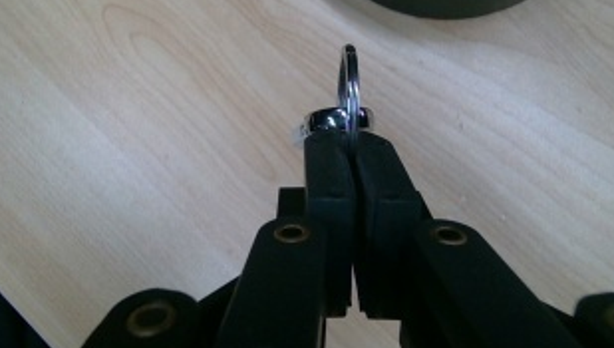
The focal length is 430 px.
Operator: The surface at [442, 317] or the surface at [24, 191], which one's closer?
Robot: The surface at [442, 317].
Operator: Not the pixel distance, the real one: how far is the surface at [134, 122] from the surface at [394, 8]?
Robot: Approx. 0.140 m.
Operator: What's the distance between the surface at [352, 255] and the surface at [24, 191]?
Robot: Approx. 0.202 m.
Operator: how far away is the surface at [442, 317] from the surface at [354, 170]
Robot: Approx. 0.040 m.
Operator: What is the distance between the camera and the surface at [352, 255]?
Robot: Approx. 0.081 m.
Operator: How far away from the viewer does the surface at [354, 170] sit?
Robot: Approx. 0.095 m.
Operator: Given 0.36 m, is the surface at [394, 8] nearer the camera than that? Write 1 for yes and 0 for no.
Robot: 1
